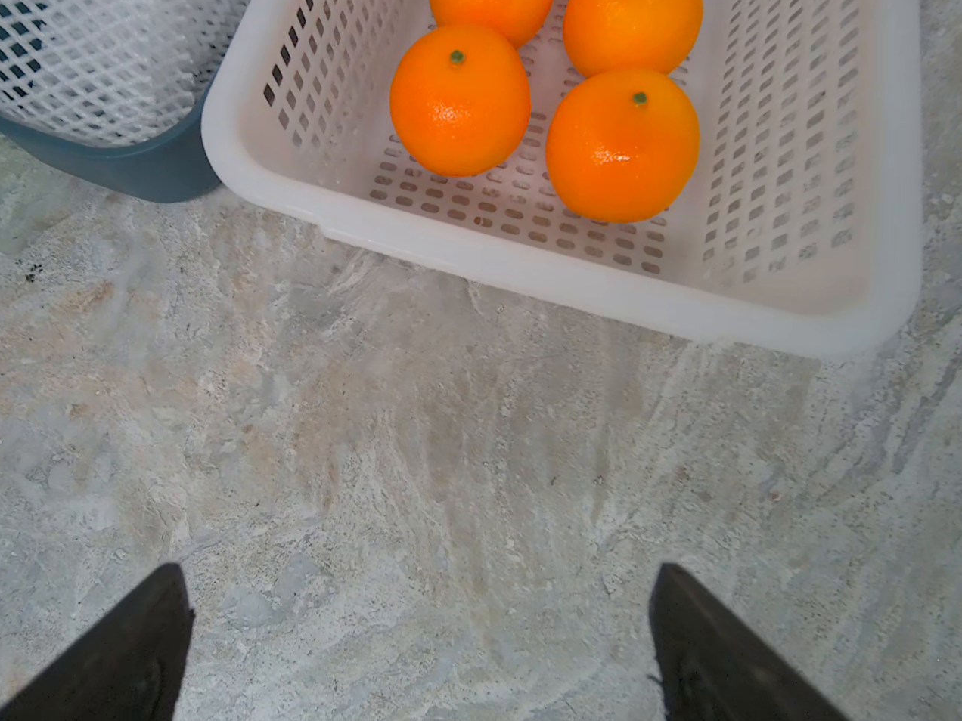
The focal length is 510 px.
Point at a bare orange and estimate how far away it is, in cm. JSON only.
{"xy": [623, 144], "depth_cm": 24.8}
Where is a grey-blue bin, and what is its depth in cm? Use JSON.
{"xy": [159, 169], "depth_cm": 26.8}
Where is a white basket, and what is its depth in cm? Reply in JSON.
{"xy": [779, 258], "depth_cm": 22.4}
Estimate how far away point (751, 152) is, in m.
0.265
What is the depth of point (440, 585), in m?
0.243
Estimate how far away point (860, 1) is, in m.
0.225
